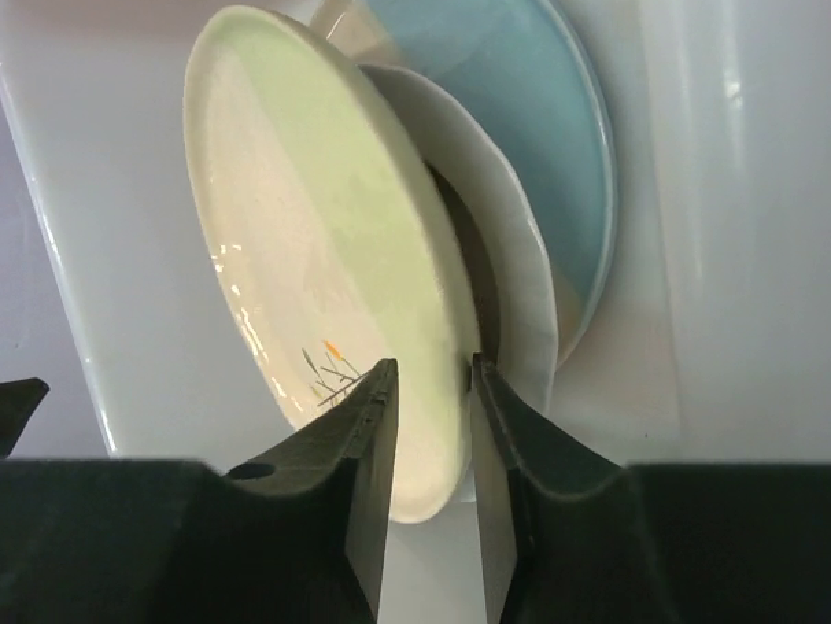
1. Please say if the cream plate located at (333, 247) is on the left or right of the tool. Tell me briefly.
Left.
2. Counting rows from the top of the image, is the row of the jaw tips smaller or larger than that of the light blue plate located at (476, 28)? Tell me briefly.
The row number is larger for the jaw tips.
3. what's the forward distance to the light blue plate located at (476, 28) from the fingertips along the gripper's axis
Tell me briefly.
13.0 centimetres ahead.
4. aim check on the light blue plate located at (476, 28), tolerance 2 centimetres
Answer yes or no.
no
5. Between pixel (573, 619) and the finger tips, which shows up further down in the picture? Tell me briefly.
Pixel (573, 619) is further down in the picture.
